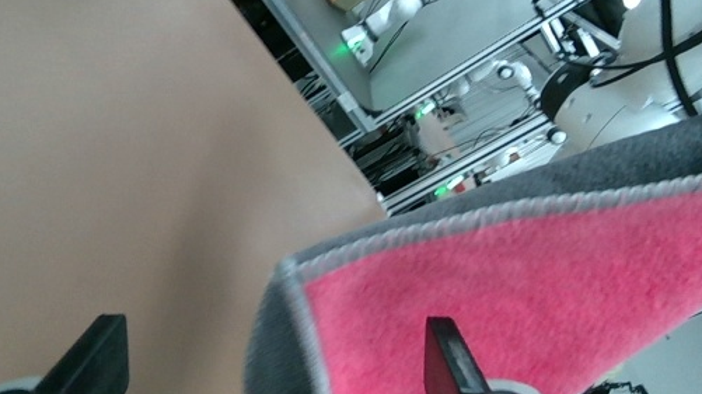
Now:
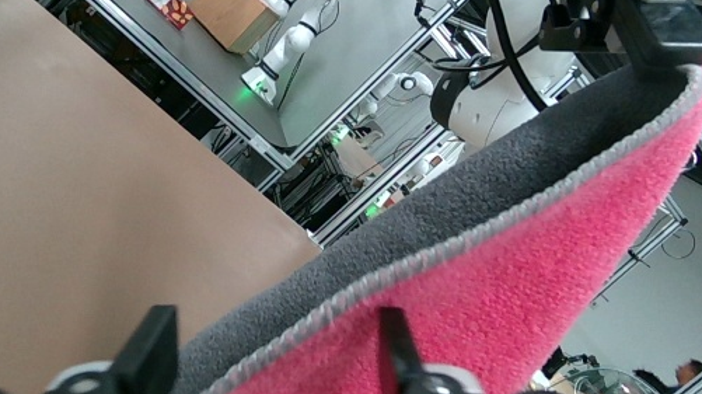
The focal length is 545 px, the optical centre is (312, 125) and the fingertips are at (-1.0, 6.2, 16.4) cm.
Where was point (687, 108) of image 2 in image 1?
out of view
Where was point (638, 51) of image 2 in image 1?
out of view
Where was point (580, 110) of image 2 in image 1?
out of view
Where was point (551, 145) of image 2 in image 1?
out of view
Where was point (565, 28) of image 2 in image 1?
out of view
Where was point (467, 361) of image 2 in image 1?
[582, 314]
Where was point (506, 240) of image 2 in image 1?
[656, 211]
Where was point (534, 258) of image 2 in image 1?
[674, 239]
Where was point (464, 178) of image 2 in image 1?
[610, 158]
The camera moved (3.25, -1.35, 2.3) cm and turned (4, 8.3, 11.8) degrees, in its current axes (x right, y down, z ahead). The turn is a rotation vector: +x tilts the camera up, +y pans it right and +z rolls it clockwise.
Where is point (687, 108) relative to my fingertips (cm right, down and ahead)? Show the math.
Match in image 1: out of view, so can't triangulate
Depth ≈ 16.9 cm
Right of the camera ≈ 11.8 cm
Down from the camera ≈ -0.5 cm
From the fingertips = (right, down, depth) − fingertips = (11.8, -0.5, 16.9) − (-1.0, 6.2, 16.4) = (12.8, -6.7, 0.5) cm
Between the fingers? no
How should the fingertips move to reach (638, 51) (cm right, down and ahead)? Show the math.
Match in image 1: out of view, so can't triangulate
Depth ≈ 20.5 cm
Right of the camera = (x − centre x) × depth / focal length = (638 − 312) × 20.5 / 545 = 12.3 cm
Down from the camera = (y − centre y) × depth / focal length = (51 − 125) × 20.5 / 545 = -2.8 cm
From the fingertips = (right, down, depth) − fingertips = (12.3, -2.8, 20.5) − (-1.0, 6.2, 16.4) = (13.3, -9.0, 4.1) cm
Between the fingers? no
